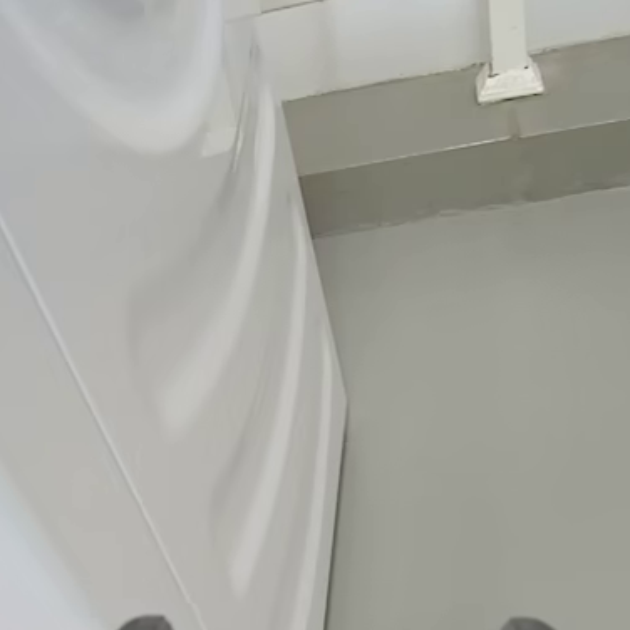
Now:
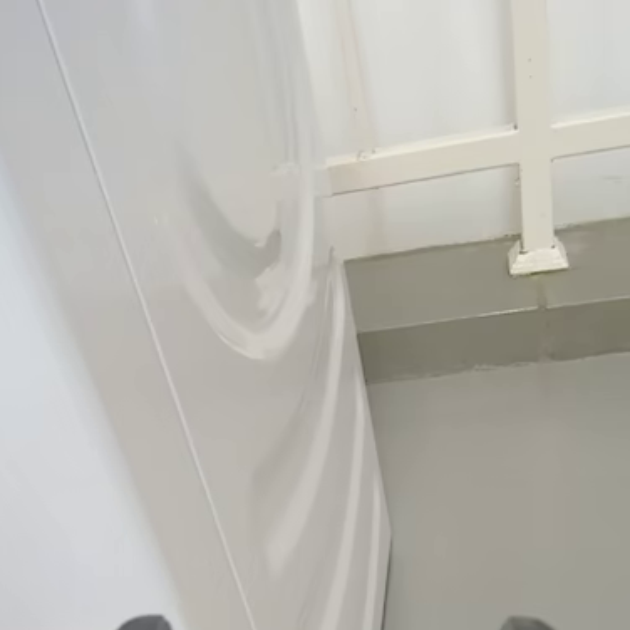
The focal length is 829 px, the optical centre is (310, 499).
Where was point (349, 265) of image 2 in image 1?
[290, 101]
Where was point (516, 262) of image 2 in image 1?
[485, 87]
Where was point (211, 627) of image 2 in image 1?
[81, 510]
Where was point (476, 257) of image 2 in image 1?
[440, 85]
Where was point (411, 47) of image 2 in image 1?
out of view
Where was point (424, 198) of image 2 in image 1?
[376, 17]
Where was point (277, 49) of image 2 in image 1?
out of view
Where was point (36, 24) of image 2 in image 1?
out of view
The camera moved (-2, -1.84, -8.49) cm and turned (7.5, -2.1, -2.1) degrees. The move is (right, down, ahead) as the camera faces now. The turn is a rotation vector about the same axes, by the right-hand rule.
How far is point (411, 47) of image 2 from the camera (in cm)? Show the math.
Same point in image 1: out of view, so can't triangulate
Depth ≈ 86.7 cm
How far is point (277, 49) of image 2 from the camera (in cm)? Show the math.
Same point in image 1: out of view, so can't triangulate
Depth ≈ 44.7 cm
